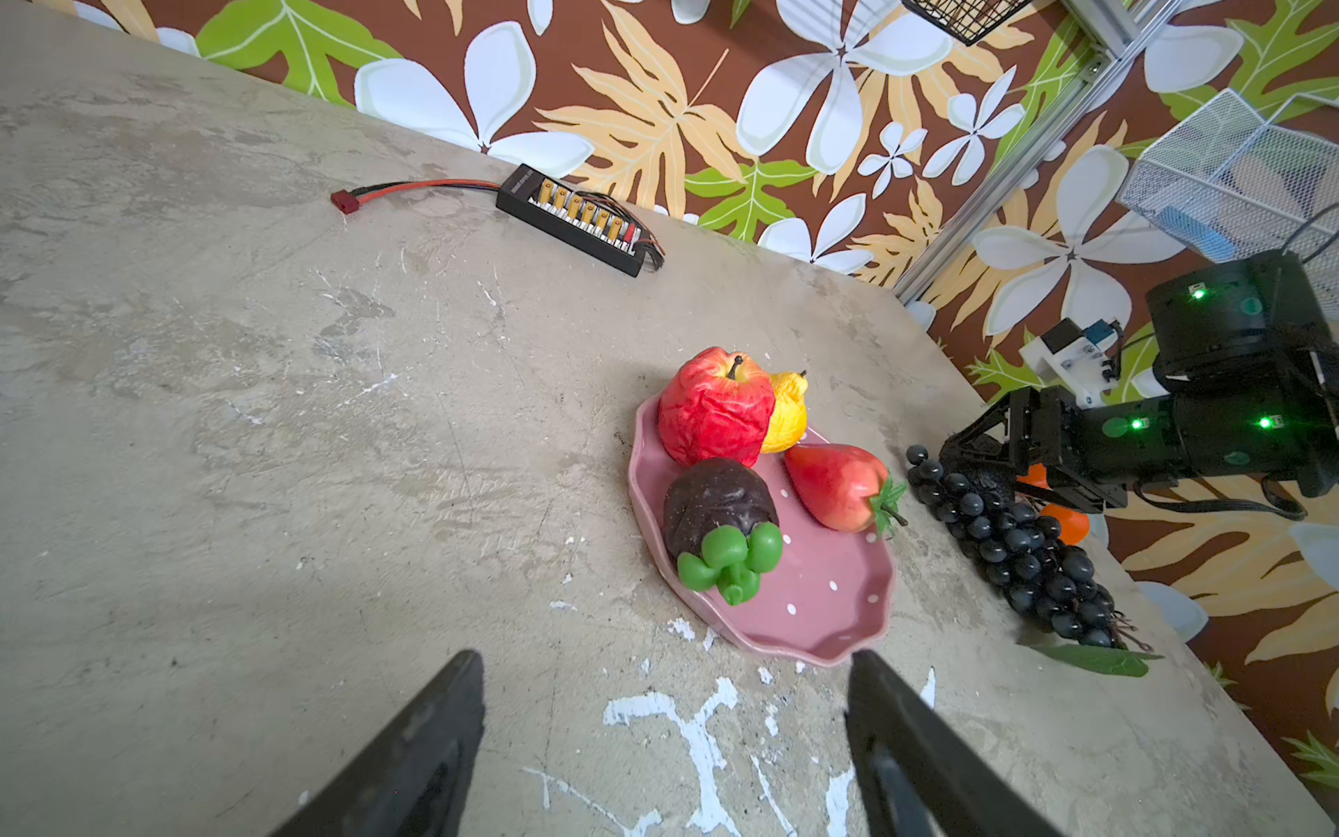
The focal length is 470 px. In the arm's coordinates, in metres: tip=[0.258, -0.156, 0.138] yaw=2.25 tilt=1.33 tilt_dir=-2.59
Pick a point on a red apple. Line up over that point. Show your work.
Red apple: pixel (718, 402)
Where the gripper would land: (513, 807)
Gap right in the image ~ 0.059 m
Gap up in the image ~ 0.163 m
Image right, in the arm's axes = (cos(yaw), sin(yaw)) = (cos(2.25), sin(2.25)) = (-0.628, 0.778)
Image up, in the arm's axes = (-sin(yaw), cos(yaw)) = (-0.778, -0.628)
Move = gap right * image right + gap up * image up = 0.059 * (-0.628, 0.778) + 0.163 * (-0.778, -0.628) = (-0.164, -0.056) m
New position = tip + move = (0.258, -0.156) + (-0.164, -0.056) = (0.094, -0.212) m
Length of the move = sqrt((-0.164)**2 + (-0.056)**2) = 0.173 m
Lined up to begin with (within 0.02 m)? 0.173 >= 0.02, so no
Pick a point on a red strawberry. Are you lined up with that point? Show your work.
Red strawberry: pixel (839, 475)
Where the gripper would land: (513, 807)
Gap right in the image ~ 0.161 m
Gap up in the image ~ 0.164 m
Image right, in the arm's axes = (cos(yaw), sin(yaw)) = (cos(2.25), sin(2.25)) = (-0.628, 0.778)
Image up, in the arm's axes = (-sin(yaw), cos(yaw)) = (-0.778, -0.628)
Move = gap right * image right + gap up * image up = 0.161 * (-0.628, 0.778) + 0.164 * (-0.778, -0.628) = (-0.229, 0.022) m
New position = tip + move = (0.258, -0.156) + (-0.229, 0.022) = (0.029, -0.134) m
Length of the move = sqrt((-0.229)**2 + 0.022**2) = 0.230 m
Lined up (within 0.02 m)? 0.230 >= 0.02, so no
